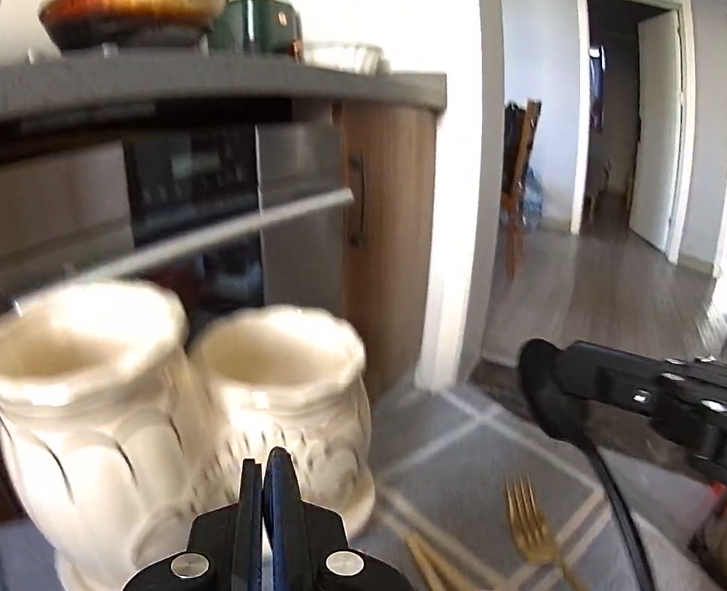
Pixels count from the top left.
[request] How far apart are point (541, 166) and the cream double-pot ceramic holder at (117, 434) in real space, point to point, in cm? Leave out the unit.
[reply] 367.8
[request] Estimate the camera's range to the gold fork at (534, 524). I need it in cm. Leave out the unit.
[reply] 26.1
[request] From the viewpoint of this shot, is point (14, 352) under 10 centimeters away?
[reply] No
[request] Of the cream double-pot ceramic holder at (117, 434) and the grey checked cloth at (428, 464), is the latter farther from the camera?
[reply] Yes
